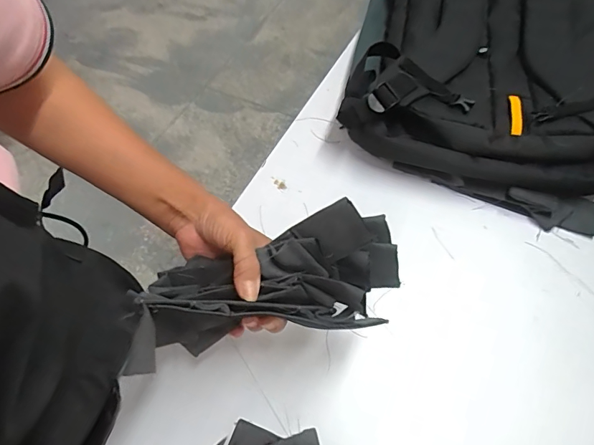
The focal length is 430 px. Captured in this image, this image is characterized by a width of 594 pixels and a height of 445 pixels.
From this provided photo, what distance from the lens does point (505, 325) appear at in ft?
1.438

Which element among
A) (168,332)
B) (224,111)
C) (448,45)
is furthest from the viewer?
(224,111)

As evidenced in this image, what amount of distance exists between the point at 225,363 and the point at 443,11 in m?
0.546

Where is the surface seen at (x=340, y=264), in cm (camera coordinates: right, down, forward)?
(3.5, 3.5, 34.7)

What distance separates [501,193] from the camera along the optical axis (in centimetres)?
49.6

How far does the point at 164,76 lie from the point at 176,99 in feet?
0.754

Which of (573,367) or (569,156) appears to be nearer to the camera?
(573,367)

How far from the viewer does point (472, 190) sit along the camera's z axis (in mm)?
507

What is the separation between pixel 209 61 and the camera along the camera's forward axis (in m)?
2.107

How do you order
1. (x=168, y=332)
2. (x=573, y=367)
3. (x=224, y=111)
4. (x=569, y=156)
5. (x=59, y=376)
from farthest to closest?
(x=224, y=111) → (x=569, y=156) → (x=573, y=367) → (x=168, y=332) → (x=59, y=376)

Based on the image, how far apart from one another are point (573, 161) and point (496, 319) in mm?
200

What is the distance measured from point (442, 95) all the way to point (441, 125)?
0.040m

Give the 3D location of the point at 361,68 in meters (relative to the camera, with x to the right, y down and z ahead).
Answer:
(0.083, -0.198, 0.550)

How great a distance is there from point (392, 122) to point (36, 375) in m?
0.421

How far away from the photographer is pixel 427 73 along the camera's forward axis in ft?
1.667

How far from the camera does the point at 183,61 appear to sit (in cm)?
210.7

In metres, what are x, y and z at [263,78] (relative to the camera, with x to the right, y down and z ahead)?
(-0.158, -0.681, 2.028)

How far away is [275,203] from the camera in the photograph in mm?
539

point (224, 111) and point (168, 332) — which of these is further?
point (224, 111)

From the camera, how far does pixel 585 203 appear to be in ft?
1.610

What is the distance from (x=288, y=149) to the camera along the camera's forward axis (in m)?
0.575

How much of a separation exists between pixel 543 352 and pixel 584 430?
2.84 inches

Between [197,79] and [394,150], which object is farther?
[197,79]
